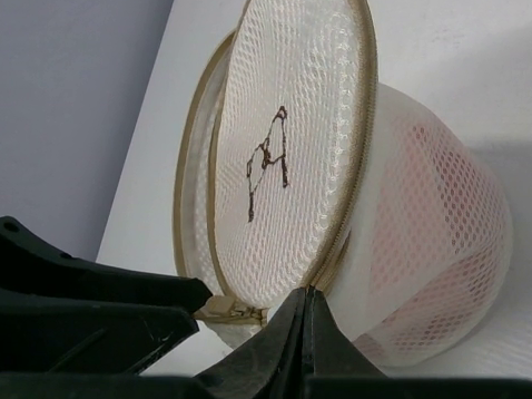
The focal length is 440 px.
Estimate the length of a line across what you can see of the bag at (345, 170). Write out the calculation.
Real size ≈ 19.3 cm
Endpoints: (181, 149), (502, 190)
Apparent size = √((502 - 181)² + (190 - 149)²) = 324 px
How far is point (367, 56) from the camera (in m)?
0.143
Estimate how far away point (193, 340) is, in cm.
47.2
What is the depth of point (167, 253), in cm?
55.0
